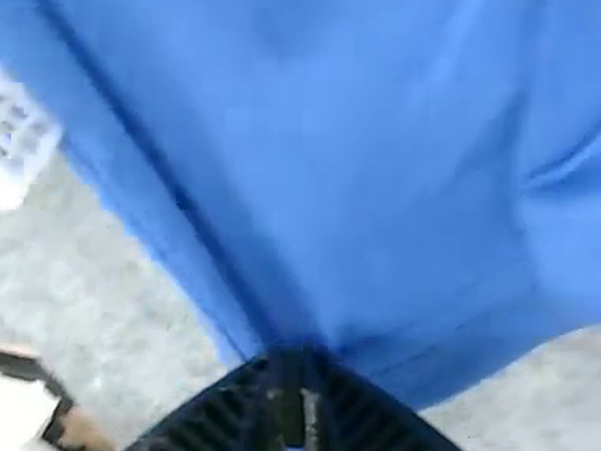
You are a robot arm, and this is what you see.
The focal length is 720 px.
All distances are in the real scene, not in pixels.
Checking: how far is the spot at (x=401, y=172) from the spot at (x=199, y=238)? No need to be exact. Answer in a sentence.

The spot at (x=401, y=172) and the spot at (x=199, y=238) sit about 5 centimeters from each other.

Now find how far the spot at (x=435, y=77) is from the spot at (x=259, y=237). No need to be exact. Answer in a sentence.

From the spot at (x=259, y=237) to the spot at (x=435, y=77) it is 5 centimeters.

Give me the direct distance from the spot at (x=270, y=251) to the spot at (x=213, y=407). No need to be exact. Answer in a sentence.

Measured point to point, the spot at (x=270, y=251) and the spot at (x=213, y=407) are 5 centimeters apart.

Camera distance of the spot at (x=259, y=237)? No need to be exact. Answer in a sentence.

The distance from the camera to the spot at (x=259, y=237) is 16 centimeters.

